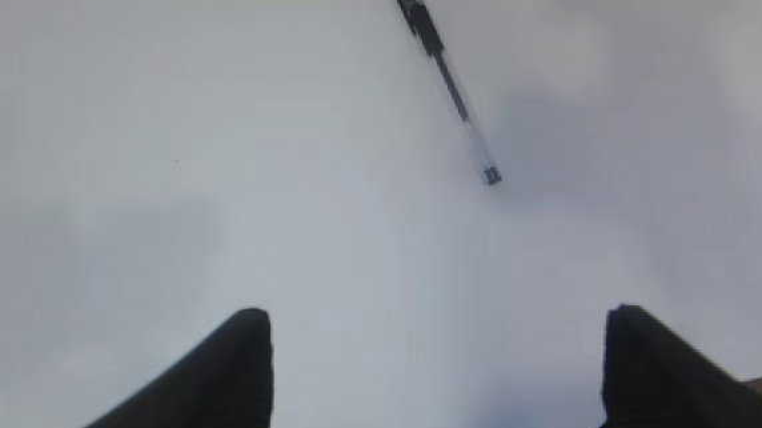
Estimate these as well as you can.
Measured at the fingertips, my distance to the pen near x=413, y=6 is 29 centimetres.
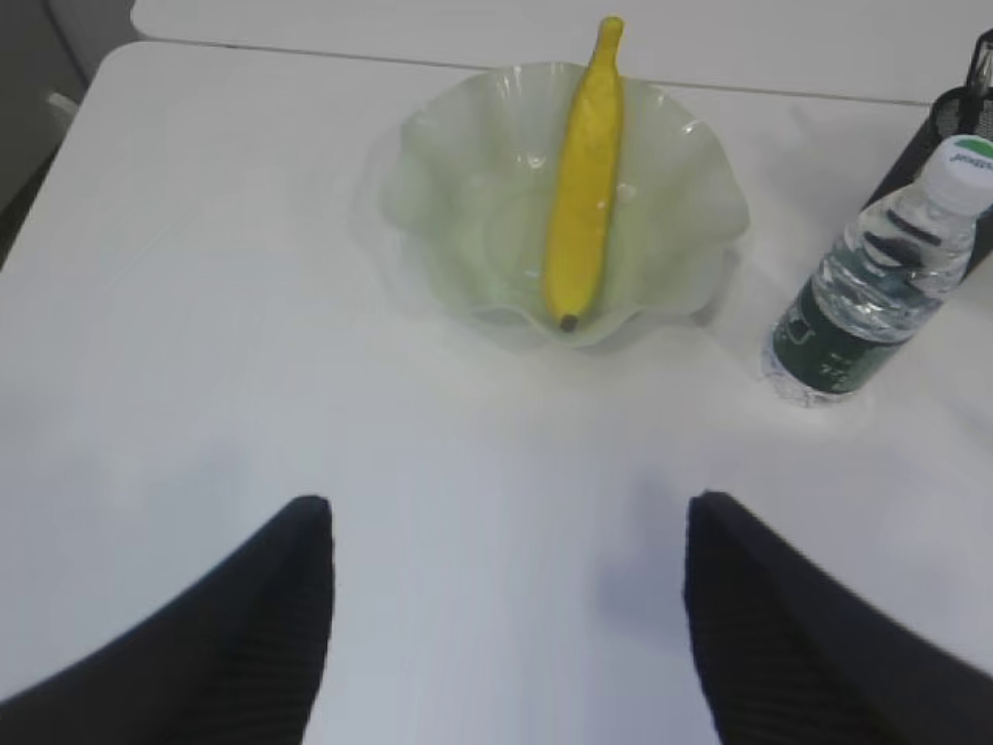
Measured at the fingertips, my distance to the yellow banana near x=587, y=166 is 39 centimetres.
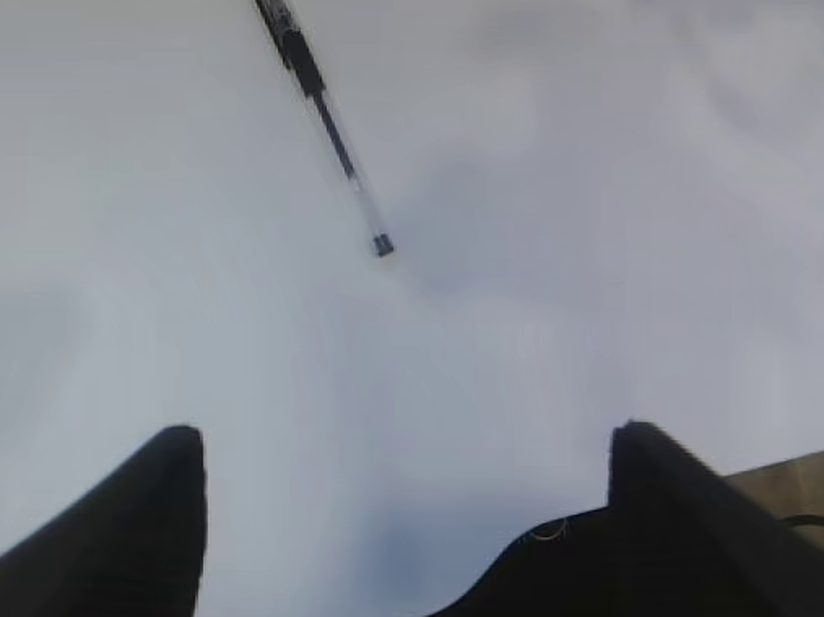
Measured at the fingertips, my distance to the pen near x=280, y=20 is 30 centimetres.
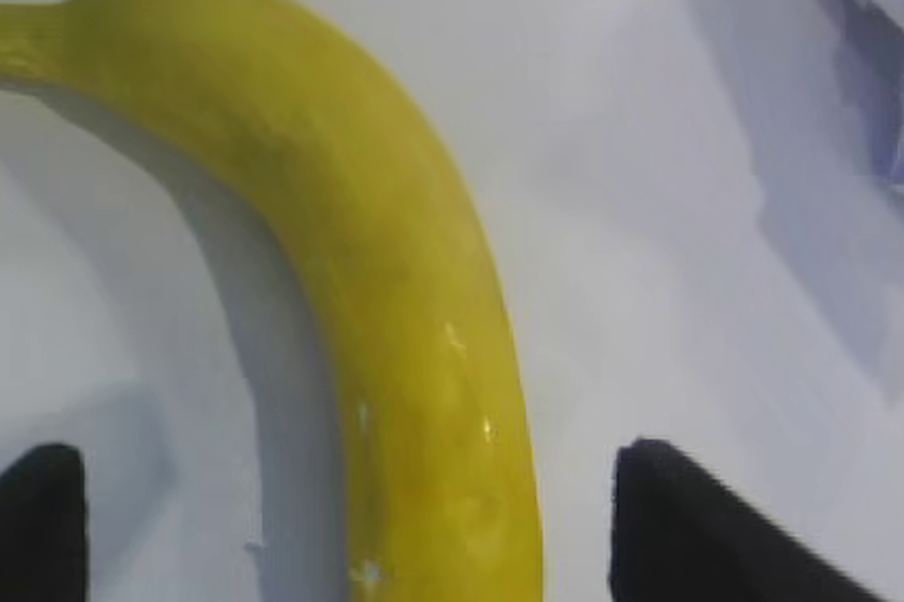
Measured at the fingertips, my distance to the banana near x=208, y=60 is 10 centimetres.
